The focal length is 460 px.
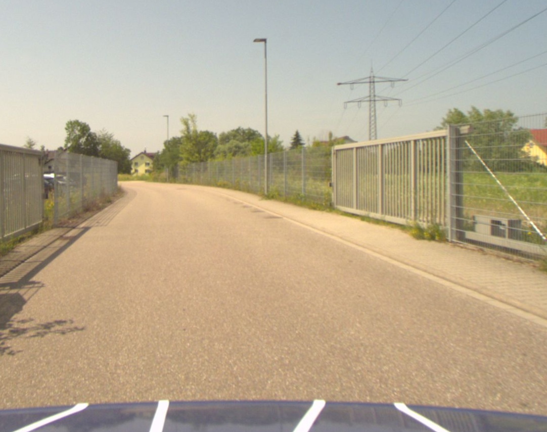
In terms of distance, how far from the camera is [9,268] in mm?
7136

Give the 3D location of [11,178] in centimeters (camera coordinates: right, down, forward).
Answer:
(-552, -75, 883)

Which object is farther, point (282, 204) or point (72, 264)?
point (282, 204)

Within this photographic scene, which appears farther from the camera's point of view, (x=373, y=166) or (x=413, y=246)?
(x=373, y=166)

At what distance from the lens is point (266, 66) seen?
22.0 meters

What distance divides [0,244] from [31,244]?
4.80 ft

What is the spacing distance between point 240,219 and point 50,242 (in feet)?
19.7

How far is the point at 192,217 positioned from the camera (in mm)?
15021

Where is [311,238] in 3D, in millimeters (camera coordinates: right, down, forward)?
(741, 485, 10694)

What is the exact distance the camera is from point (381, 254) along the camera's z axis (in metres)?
8.80

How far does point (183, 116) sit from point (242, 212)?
32.0 m

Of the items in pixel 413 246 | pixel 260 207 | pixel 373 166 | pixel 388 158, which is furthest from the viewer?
pixel 260 207

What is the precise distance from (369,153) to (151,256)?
6.83 metres

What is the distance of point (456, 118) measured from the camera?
53721 millimetres

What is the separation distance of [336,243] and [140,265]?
4.22 m

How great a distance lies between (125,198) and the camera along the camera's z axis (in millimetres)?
24603

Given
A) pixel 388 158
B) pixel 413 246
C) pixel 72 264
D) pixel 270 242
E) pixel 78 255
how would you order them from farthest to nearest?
pixel 388 158, pixel 270 242, pixel 413 246, pixel 78 255, pixel 72 264

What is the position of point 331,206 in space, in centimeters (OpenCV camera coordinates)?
(167, -33, 1514)

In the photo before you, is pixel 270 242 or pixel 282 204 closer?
pixel 270 242

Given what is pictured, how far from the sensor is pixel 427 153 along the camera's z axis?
33.6ft

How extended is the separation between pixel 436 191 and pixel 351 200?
418cm

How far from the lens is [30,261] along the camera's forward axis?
7.73 metres

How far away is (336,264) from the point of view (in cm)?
820
